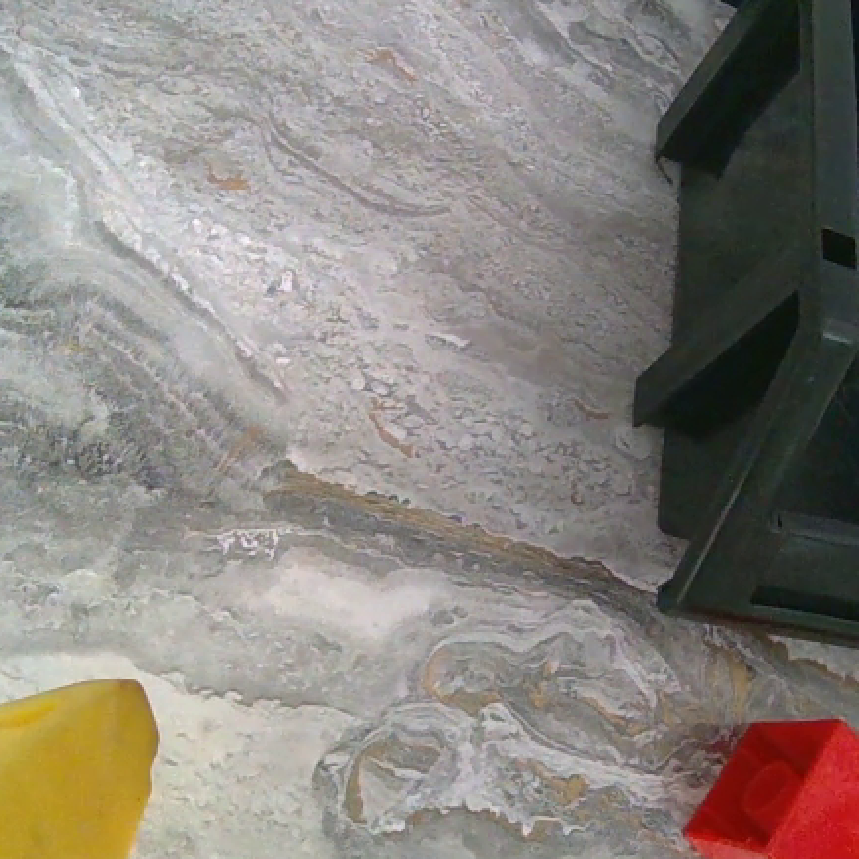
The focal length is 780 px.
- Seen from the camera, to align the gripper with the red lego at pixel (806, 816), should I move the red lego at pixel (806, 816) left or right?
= left
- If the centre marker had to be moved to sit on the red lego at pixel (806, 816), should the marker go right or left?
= right
